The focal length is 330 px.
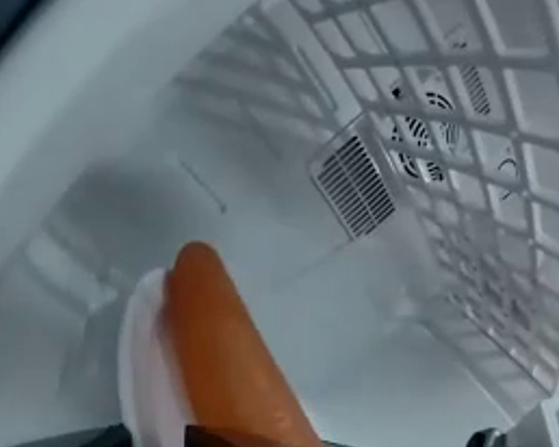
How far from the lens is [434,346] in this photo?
0.348 m

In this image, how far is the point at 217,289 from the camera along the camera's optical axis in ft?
0.453

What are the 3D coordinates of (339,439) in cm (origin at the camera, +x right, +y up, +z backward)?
(7.8, -22.5, -32.2)

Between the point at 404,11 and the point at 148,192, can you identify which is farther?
the point at 404,11

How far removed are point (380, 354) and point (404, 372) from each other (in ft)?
0.110

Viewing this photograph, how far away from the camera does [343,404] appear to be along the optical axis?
350 millimetres

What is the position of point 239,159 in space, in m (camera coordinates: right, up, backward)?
(-0.028, 0.048, -0.248)

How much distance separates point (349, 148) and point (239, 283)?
0.146 meters

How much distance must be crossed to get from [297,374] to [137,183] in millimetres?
266

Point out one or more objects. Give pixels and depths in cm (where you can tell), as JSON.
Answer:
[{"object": "plate", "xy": [150, 380]}, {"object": "orange food", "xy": [232, 343], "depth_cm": 12.7}]

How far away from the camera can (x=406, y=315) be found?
0.383 meters

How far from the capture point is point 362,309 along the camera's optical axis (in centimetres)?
35.8

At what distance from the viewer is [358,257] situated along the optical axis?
0.331 meters

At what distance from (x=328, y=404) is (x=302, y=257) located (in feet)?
0.605

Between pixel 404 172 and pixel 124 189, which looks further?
pixel 404 172

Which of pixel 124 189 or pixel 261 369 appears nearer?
pixel 261 369

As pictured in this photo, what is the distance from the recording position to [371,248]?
13.15 inches

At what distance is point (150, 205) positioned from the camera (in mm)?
227
